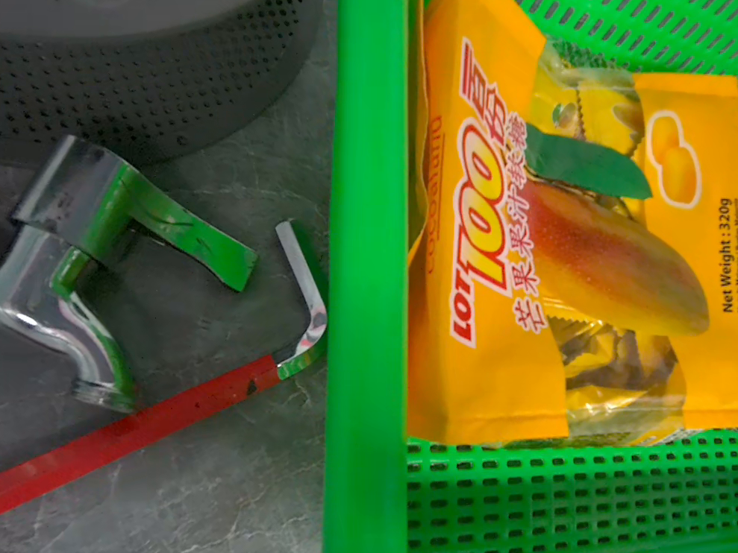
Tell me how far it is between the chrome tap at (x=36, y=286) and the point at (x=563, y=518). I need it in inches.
Approximately 8.3in.
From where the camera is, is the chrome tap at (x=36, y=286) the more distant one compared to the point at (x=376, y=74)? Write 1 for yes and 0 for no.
1
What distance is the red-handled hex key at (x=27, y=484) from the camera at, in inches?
It's about 5.8in away.
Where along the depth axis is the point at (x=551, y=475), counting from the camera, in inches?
8.2in from the camera.
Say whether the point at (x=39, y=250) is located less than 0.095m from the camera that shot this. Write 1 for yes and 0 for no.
0
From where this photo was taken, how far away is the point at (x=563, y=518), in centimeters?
Depth: 20.5cm.
